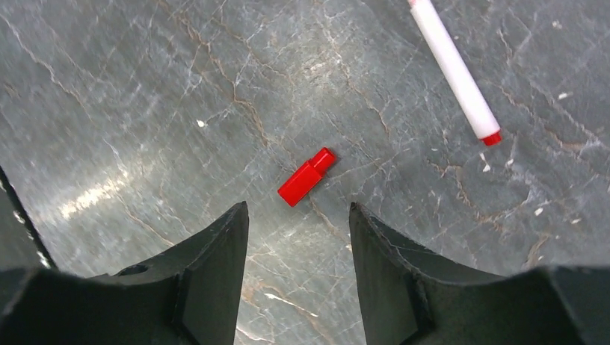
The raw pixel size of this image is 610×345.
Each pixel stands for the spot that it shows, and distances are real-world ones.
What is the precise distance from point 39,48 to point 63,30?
0.02 metres

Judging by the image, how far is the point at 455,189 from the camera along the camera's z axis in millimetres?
159

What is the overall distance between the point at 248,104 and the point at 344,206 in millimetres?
76

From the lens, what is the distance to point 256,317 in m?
0.20

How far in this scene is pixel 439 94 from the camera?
0.15m

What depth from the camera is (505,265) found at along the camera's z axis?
0.16m

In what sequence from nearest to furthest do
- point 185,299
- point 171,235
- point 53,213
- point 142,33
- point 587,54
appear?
point 185,299, point 587,54, point 142,33, point 171,235, point 53,213

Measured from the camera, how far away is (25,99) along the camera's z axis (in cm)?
21.2

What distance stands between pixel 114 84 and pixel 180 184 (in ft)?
0.24

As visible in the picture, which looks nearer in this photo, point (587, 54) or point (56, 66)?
point (587, 54)

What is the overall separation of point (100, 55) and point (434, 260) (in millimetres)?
212

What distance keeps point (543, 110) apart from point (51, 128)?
0.28 meters

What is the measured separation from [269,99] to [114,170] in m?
0.12

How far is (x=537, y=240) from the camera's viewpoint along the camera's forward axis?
15.5cm

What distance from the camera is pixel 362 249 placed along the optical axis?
0.382 feet

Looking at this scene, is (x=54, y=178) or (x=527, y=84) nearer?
(x=527, y=84)

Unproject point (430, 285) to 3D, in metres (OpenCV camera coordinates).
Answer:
(0.023, 0.020, 0.058)

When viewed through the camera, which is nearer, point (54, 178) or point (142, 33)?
point (142, 33)

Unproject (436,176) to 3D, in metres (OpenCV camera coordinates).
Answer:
(0.065, 0.002, 0.160)

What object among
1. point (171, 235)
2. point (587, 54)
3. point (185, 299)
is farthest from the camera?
point (171, 235)

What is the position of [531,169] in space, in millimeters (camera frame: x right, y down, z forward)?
(105, -1, 150)

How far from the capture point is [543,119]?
14.5 centimetres

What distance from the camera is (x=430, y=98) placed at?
154 millimetres
